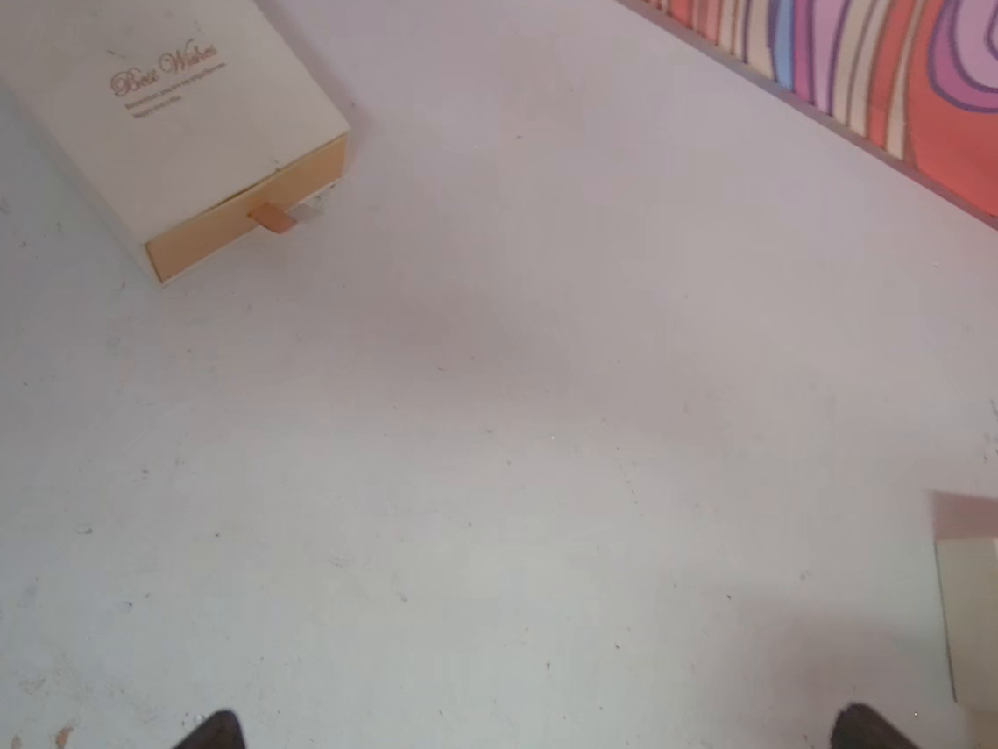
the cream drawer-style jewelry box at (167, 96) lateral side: Left.
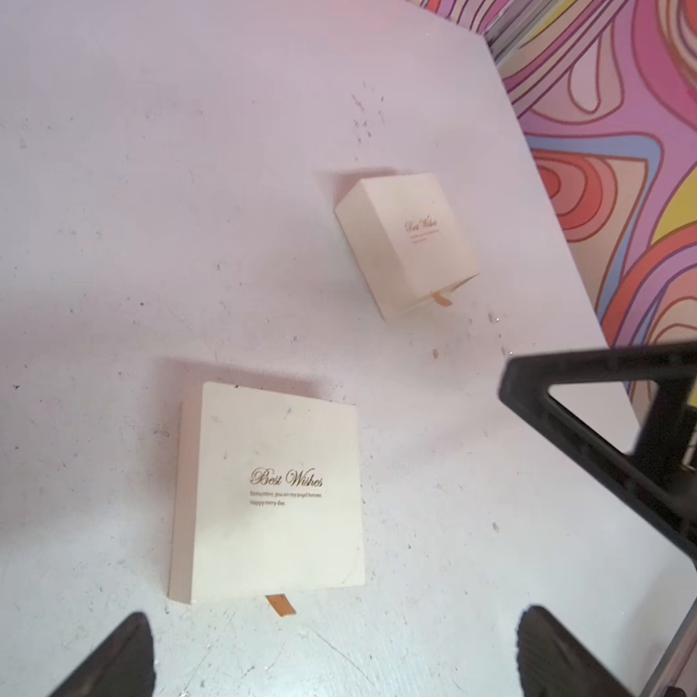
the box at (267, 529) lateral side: Left.
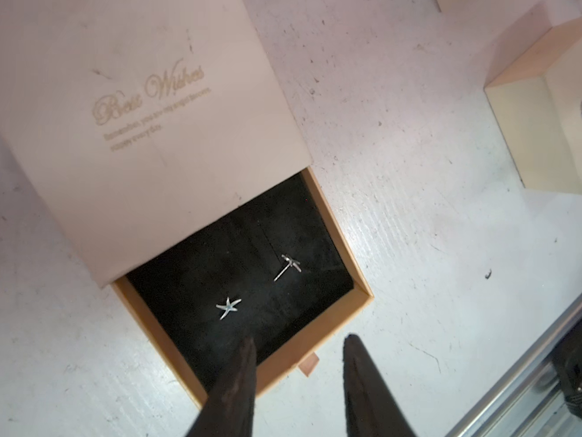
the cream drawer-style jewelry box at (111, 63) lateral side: Left.
